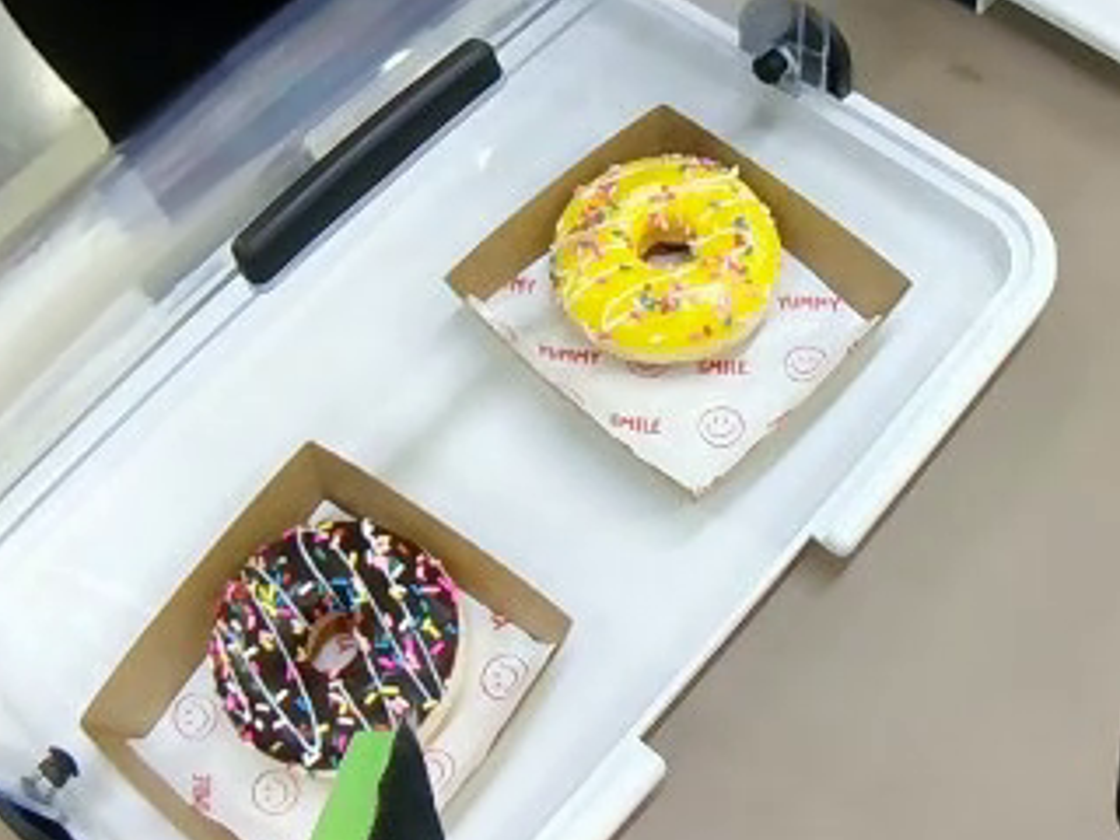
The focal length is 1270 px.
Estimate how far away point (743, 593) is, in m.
0.461
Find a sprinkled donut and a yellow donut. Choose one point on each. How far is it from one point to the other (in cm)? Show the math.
Sprinkled donut: at (337, 621), depth ≈ 42.1 cm
Yellow donut: at (687, 306), depth ≈ 49.1 cm
Offset across the image ≈ 16.4 cm
Depth offset = 49.1 - 42.1 = 7.0 cm
Total distance = √(offset across the image² + depth offset²) = √(16.4² + 7.0²) = 17.8 cm
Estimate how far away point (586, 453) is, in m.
0.496
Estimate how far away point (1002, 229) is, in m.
0.528
